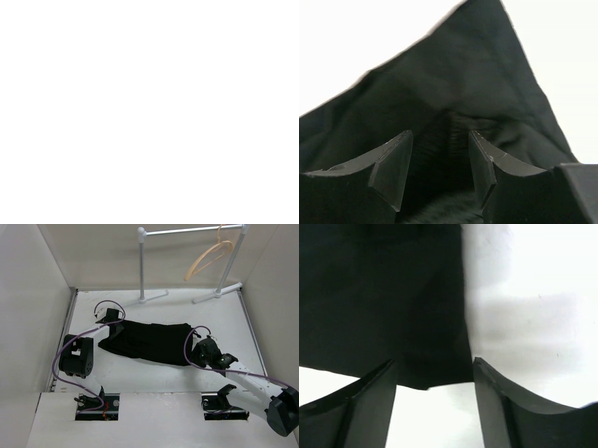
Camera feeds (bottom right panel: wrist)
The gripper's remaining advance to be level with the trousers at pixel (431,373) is 1.2 inches.
